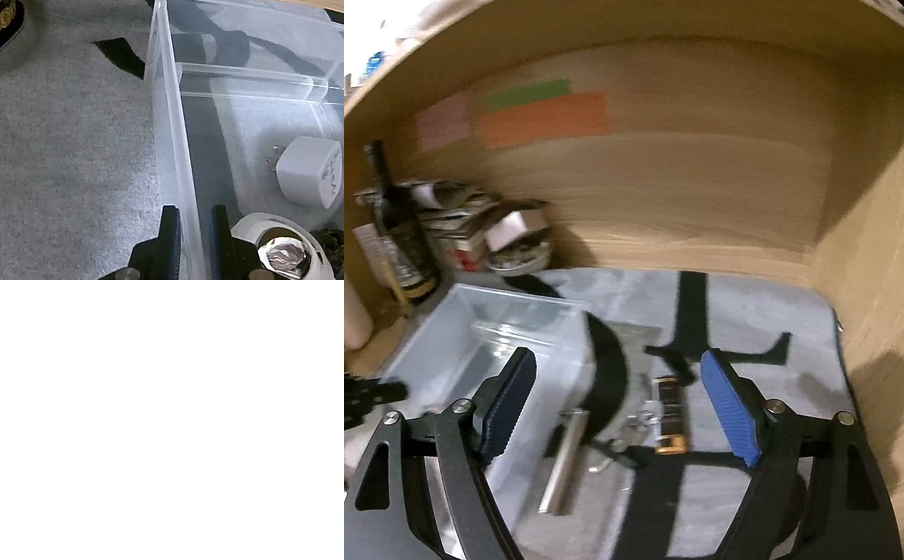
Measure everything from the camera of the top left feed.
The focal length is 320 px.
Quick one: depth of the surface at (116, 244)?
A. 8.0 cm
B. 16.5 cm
B
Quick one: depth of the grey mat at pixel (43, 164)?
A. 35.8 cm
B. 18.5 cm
B
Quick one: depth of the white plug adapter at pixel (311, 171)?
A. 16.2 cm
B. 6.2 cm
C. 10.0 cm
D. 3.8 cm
A
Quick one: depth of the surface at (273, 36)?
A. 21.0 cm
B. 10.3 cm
A
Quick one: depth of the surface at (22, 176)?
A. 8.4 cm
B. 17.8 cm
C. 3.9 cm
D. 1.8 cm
B
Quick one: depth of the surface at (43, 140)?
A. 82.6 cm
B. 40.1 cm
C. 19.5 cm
C
